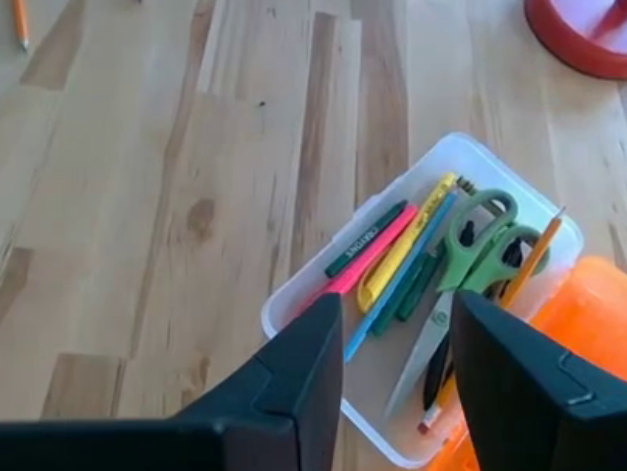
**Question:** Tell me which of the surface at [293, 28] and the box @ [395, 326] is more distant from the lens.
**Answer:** the surface at [293, 28]

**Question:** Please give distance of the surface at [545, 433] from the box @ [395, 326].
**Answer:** 283 mm

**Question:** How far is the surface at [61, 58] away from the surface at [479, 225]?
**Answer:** 345 mm

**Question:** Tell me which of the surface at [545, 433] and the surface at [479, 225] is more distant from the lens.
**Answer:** the surface at [479, 225]

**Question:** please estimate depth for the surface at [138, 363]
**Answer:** 313 mm

